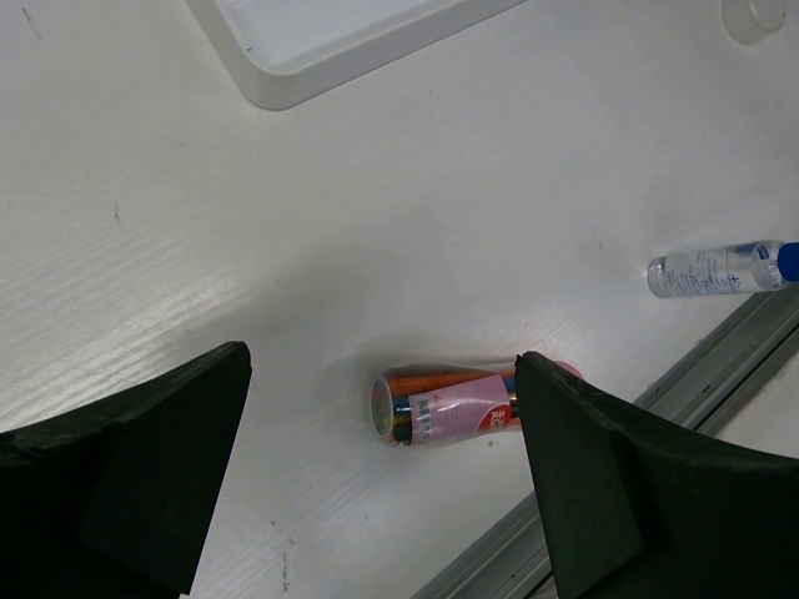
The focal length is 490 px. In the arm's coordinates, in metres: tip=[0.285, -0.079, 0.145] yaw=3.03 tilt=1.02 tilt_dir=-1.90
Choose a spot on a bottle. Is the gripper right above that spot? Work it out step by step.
Bottle: at (753, 267)
Going straight down, the gripper lands at: (311, 356)
Error right in the picture ~ 0.252 m
Error up in the picture ~ 0.054 m
Picture right, in the arm's axes = (cos(yaw), sin(yaw)) = (cos(3.03), sin(3.03)) = (-0.994, 0.111)
Picture up, in the arm's axes = (-sin(yaw), cos(yaw)) = (-0.111, -0.994)
Move = error right * picture right + error up * picture up = 0.252 * (-0.994, 0.111) + 0.054 * (-0.111, -0.994) = (-0.256, -0.026) m
New position = tip + move = (0.285, -0.079) + (-0.256, -0.026) = (0.029, -0.105) m
Distance to move = sqrt((-0.256)**2 + (-0.026)**2) = 0.257 m
Lined up (within 0.02 m)? 0.257 >= 0.02, so no
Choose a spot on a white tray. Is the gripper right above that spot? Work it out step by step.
White tray: at (287, 50)
Going straight down, the gripper lands at: (311, 356)
Error right in the picture ~ -0.020 m
Error up in the picture ~ 0.175 m
Picture right, in the arm's axes = (cos(yaw), sin(yaw)) = (cos(3.03), sin(3.03)) = (-0.994, 0.111)
Picture up, in the arm's axes = (-sin(yaw), cos(yaw)) = (-0.111, -0.994)
Move = error right * picture right + error up * picture up = -0.020 * (-0.994, 0.111) + 0.175 * (-0.111, -0.994) = (0.000, -0.176) m
New position = tip + move = (0.285, -0.079) + (0.000, -0.176) = (0.285, -0.255) m
Distance to move = sqrt(0.000**2 + (-0.176)**2) = 0.176 m
Lined up (within 0.02 m)? 0.176 >= 0.02, so no
